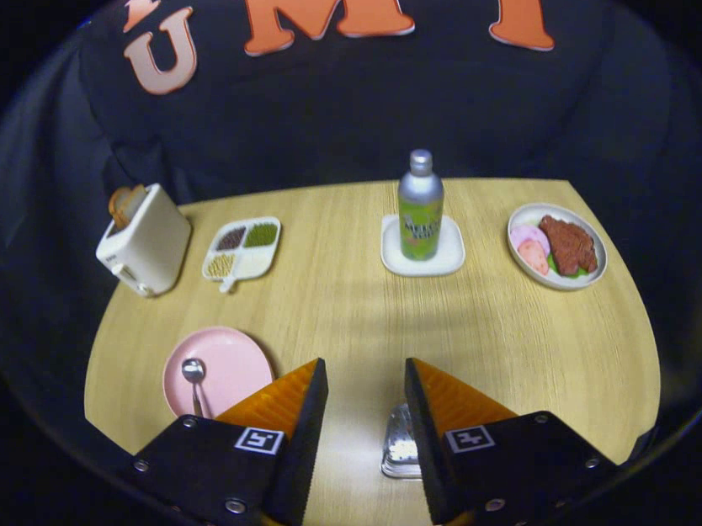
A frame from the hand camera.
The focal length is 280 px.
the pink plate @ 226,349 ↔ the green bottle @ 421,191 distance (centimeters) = 38.0
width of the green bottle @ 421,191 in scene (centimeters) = 5.6
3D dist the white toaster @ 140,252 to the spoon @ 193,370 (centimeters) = 26.1
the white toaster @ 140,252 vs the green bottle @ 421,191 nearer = green bottle
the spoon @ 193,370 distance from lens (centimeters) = 32.6
